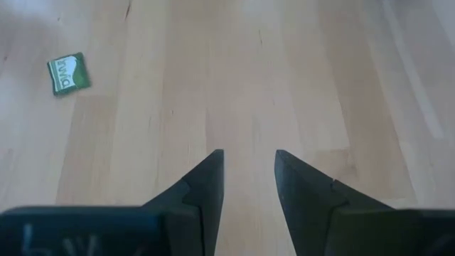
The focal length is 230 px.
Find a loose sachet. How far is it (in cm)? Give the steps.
Pixel: (69, 73)
Edge pixels: (52, 79), (86, 69)
Span in pixels = √((86 - 52)² + (79 - 69)²) = 35 px
Physical span ≈ 3.8 cm
Distance from the camera = focal length · physical span / span in pixels = 230 · 3.8 / 35 = 25.0 cm
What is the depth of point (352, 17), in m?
0.280
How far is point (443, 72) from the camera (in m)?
0.249
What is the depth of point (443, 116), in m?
0.230
